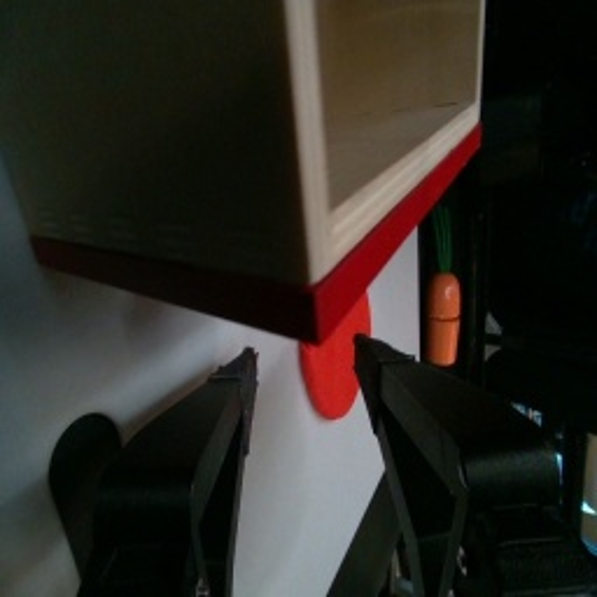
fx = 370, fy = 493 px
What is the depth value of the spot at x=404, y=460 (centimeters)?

11.4

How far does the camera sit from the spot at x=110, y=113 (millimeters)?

64

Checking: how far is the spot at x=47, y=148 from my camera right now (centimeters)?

7.8

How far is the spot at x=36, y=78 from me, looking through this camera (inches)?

2.9

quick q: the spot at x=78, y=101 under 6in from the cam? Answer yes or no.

yes

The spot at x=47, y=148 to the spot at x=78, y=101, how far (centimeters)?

1.7

